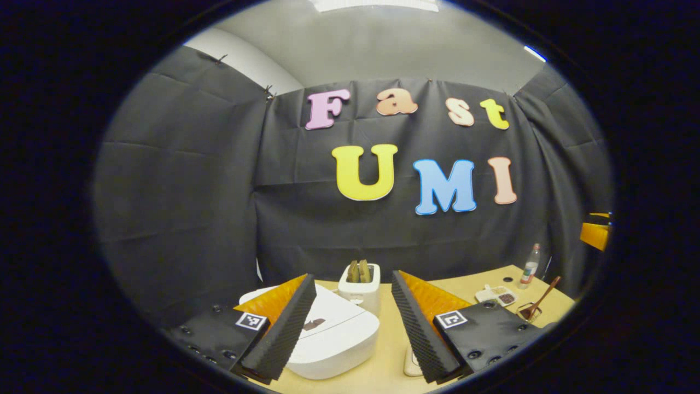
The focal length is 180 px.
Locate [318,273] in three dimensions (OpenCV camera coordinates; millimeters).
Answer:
(-198, 503, 942)

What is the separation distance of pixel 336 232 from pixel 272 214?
43.0 centimetres

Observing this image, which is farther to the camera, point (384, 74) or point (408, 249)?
point (384, 74)

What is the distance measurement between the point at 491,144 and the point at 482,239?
0.67m

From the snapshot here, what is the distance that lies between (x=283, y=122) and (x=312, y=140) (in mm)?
336

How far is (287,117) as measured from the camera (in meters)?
1.09

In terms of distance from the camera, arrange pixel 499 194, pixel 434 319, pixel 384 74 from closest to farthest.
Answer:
pixel 434 319 < pixel 499 194 < pixel 384 74

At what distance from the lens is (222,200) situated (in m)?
0.80

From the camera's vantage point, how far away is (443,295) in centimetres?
9.1

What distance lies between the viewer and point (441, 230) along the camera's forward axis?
2.754 ft

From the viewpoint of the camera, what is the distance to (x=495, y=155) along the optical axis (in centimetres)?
77.3

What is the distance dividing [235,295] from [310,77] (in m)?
3.43

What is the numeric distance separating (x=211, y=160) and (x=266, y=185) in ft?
1.37

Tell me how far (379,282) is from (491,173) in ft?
3.04

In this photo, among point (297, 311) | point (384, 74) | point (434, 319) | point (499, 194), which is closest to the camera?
point (434, 319)

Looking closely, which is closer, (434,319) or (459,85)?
(434,319)

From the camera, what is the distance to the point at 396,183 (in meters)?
0.90

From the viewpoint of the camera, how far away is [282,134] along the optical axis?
3.529 ft

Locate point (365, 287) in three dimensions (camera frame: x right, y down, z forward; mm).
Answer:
(46, 320, 493)

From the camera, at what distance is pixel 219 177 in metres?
0.78

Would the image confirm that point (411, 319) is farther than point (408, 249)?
No

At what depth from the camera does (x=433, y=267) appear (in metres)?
0.84

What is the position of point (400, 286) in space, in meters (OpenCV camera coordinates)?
(0.039, 0.079, 0.119)
